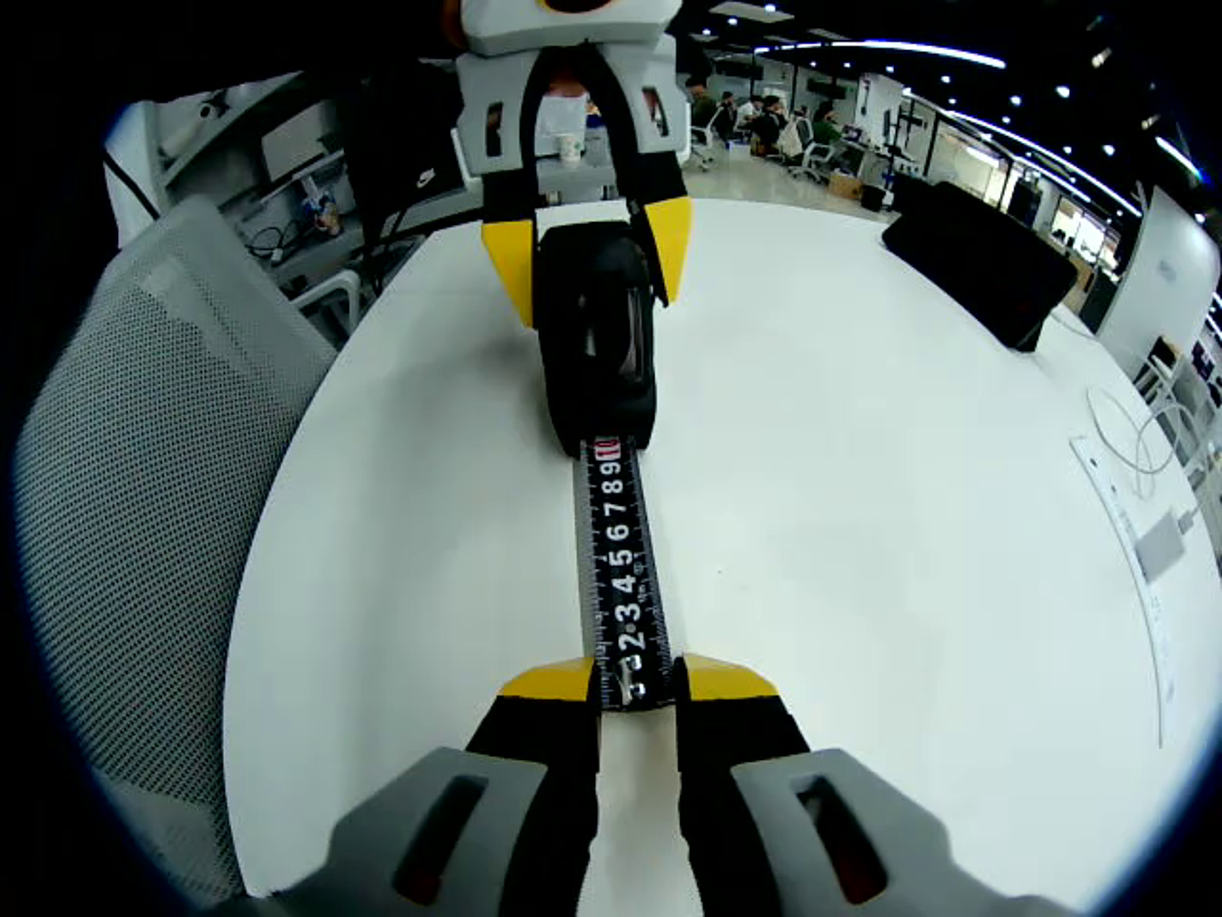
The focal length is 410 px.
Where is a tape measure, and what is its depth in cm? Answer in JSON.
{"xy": [634, 660], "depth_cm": 11.8}
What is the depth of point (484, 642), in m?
0.128
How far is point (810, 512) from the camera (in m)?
0.156
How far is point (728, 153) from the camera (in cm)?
382.2
